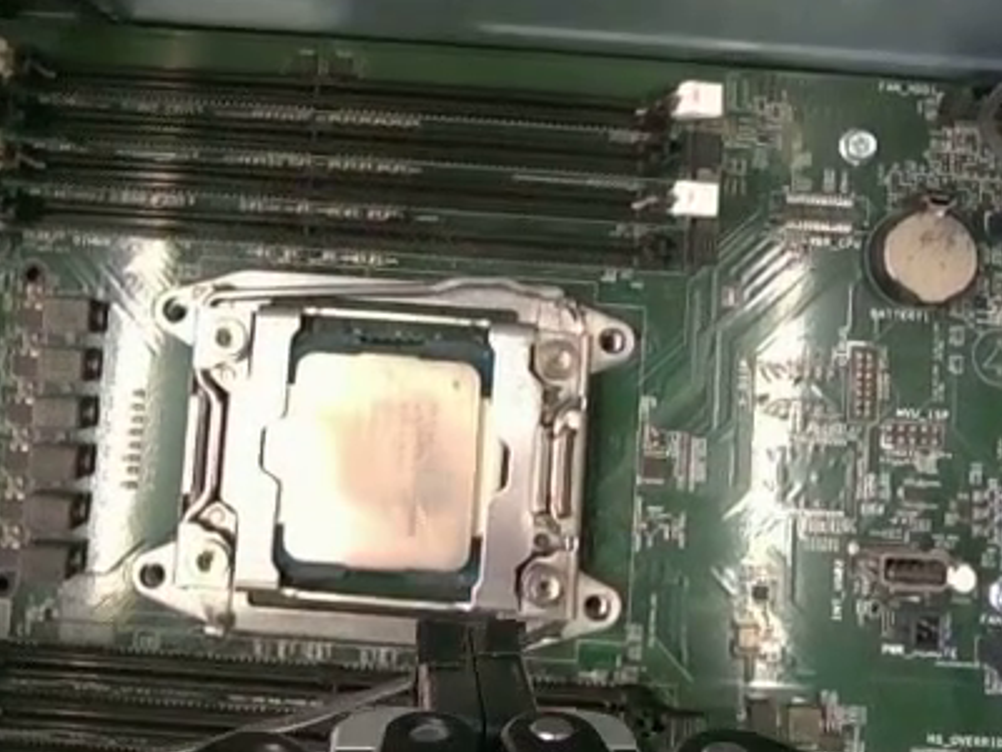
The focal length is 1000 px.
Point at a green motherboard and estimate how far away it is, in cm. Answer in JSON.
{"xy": [817, 424], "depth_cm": 21.3}
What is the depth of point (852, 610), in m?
0.209
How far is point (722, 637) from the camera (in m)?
0.209
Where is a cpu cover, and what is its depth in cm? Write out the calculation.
Location: (564, 467)
Edge pixels: (187, 447), (583, 469)
Span in the image = √((583 - 187)² + (469 - 447)²) = 397 px
True span ≈ 8.2 cm
Distance from the camera = focal length · true span / span in the image = 1000 · 8.2 / 397 = 20.7 cm
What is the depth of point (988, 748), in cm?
20.7
